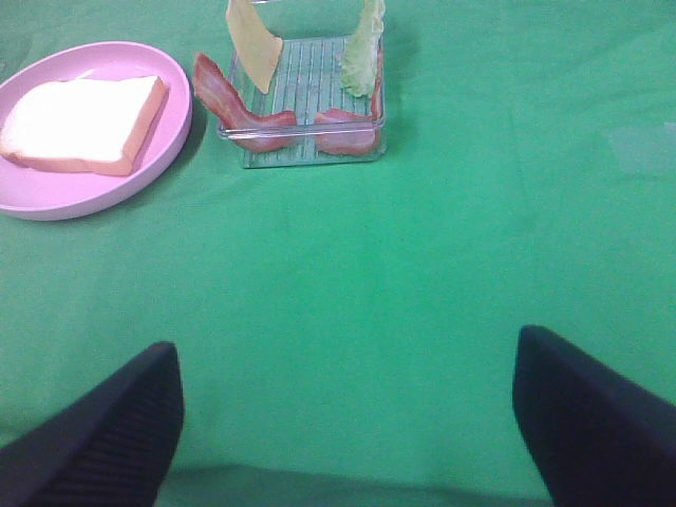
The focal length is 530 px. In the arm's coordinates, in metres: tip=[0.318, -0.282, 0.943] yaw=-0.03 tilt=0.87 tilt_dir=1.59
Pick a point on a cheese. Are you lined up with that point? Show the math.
Cheese: pixel (257, 47)
Going straight down, the gripper lands at: (348, 467)
Error right in the image ≈ -0.079 m
Error up in the image ≈ 0.363 m
Image right, in the arm's axes = (cos(yaw), sin(yaw)) = (cos(-0.03), sin(-0.03)) = (1.000, -0.030)
Image up, in the arm's axes = (-sin(yaw), cos(yaw)) = (0.030, 1.000)
Move = error right × image right + error up × image up = -0.079 × (1.000, -0.030) + 0.363 × (0.030, 1.000) = (-0.068, 0.365) m
Goal = tip + move = (0.318, -0.282) + (-0.068, 0.365) = (0.250, 0.083) m
Length of the move = √((-0.068)² + 0.365²) = 0.371 m
Lined up (within 0.02 m)? 0.371 ≥ 0.02, so no
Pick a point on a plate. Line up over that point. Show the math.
Plate: pixel (34, 194)
Going straight down, the gripper lands at: (348, 467)
Error right in the image ≈ -0.259 m
Error up in the image ≈ 0.216 m
Image right, in the arm's axes = (cos(yaw), sin(yaw)) = (cos(-0.03), sin(-0.03)) = (1.000, -0.030)
Image up, in the arm's axes = (-sin(yaw), cos(yaw)) = (0.030, 1.000)
Move = error right × image right + error up × image up = -0.259 × (1.000, -0.030) + 0.216 × (0.030, 1.000) = (-0.253, 0.224) m
Goal = tip + move = (0.318, -0.282) + (-0.253, 0.224) = (0.065, -0.058) m
Length of the move = √((-0.253)² + 0.224²) = 0.338 m
Lined up before moving (within 0.02 m)? 0.338 ≥ 0.02, so no
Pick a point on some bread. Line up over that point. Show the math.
Bread: pixel (78, 126)
Going straight down, the gripper lands at: (348, 467)
Error right in the image ≈ -0.225 m
Error up in the image ≈ 0.271 m
Image right, in the arm's axes = (cos(yaw), sin(yaw)) = (cos(-0.03), sin(-0.03)) = (1.000, -0.030)
Image up, in the arm's axes = (-sin(yaw), cos(yaw)) = (0.030, 1.000)
Move = error right × image right + error up × image up = -0.225 × (1.000, -0.030) + 0.271 × (0.030, 1.000) = (-0.217, 0.278) m
Goal = tip + move = (0.318, -0.282) + (-0.217, 0.278) = (0.101, -0.004) m
Length of the move = √((-0.217)² + 0.278²) = 0.353 m
Lined up before moving (within 0.02 m)? 0.353 ≥ 0.02, so no
